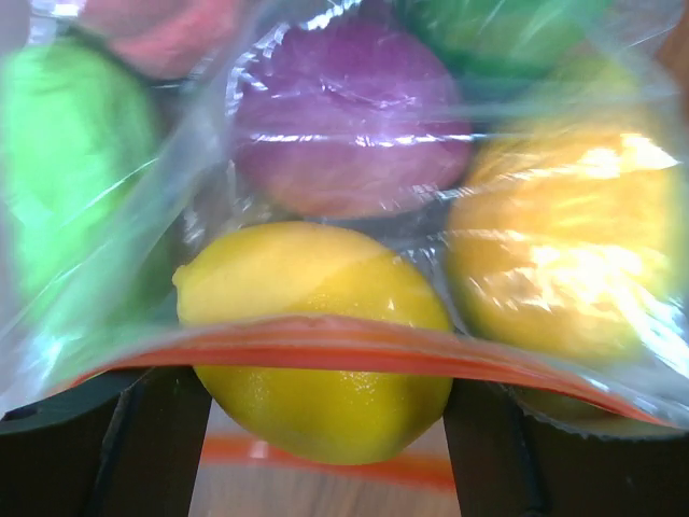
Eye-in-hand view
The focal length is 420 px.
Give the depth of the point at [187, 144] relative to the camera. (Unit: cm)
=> It's about 16.1 centimetres away.
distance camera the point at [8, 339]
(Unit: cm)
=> Its depth is about 16.0 centimetres.
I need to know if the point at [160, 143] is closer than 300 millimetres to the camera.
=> Yes.
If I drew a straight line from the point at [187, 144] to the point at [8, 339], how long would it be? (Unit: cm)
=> They're about 10.2 centimetres apart.
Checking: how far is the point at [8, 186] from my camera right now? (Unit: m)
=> I'd say 0.147 metres.
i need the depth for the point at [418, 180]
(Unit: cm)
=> I'd say 14.9 centimetres.
